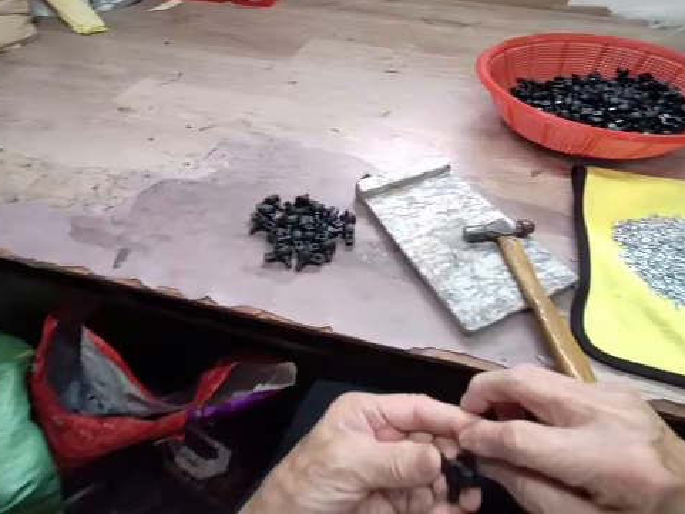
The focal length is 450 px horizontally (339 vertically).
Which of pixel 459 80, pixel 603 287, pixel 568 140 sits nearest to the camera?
pixel 603 287

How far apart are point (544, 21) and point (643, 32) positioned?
0.18 m

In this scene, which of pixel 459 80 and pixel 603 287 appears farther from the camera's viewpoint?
pixel 459 80

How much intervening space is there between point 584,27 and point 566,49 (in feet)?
1.06

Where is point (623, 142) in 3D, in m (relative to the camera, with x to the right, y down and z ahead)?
(0.289, -0.152, 0.416)

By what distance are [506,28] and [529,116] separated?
48.7 cm

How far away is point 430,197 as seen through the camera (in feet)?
1.46

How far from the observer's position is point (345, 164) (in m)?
0.50

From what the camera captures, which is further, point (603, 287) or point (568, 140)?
point (568, 140)

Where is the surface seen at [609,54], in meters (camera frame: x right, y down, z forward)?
(0.375, -0.364, 0.523)

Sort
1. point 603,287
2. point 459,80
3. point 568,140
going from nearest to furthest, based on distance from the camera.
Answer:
point 603,287 → point 568,140 → point 459,80

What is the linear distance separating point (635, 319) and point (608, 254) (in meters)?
0.07

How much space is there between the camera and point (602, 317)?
1.242 feet

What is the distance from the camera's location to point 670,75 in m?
0.49

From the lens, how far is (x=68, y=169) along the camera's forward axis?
0.52 m

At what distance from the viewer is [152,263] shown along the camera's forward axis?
17.06 inches

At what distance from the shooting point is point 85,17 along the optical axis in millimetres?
724

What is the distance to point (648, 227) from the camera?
416mm

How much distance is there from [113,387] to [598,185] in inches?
24.99

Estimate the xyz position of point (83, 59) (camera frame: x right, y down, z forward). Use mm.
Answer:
(-423, -422, 678)

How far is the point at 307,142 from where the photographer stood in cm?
52.6

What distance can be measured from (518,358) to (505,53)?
474 mm
